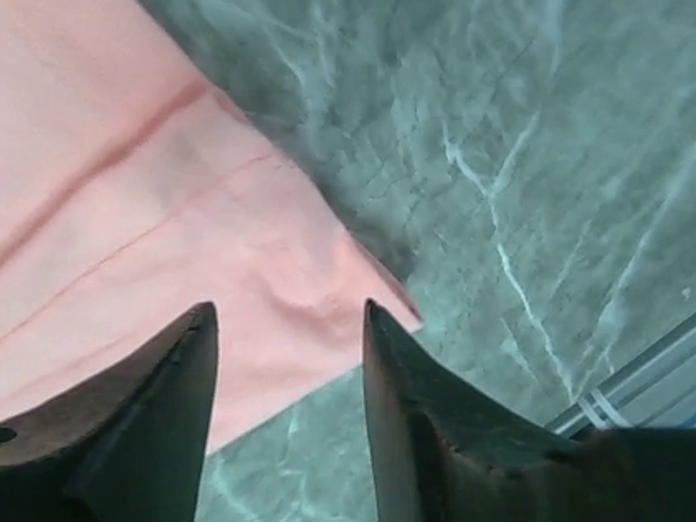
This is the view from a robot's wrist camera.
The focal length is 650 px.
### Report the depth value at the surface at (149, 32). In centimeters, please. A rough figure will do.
14 cm.

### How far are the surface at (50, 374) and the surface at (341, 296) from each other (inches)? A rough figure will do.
4 in.

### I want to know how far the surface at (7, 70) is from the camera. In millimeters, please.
138 mm.

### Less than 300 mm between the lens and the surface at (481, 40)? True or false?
True.

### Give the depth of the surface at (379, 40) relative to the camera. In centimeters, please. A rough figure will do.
16 cm.

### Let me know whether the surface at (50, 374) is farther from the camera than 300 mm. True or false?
False.

